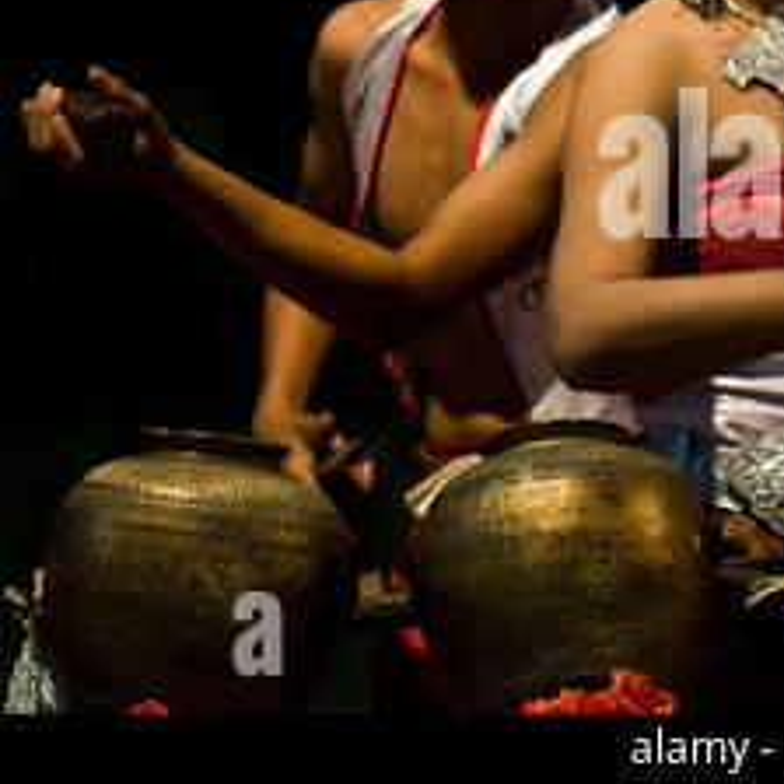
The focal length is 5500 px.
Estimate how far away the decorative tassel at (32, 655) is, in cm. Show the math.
Opposite edges: (34, 571), (33, 714)
True size: about 16.9 cm
Size in the image = sqrt((34 - 33)^2 + (714 - 571)^2) = 143 px
Depth = focal length * true size / size in the image = 5500 * 16.9 / 143 = 650.0 cm
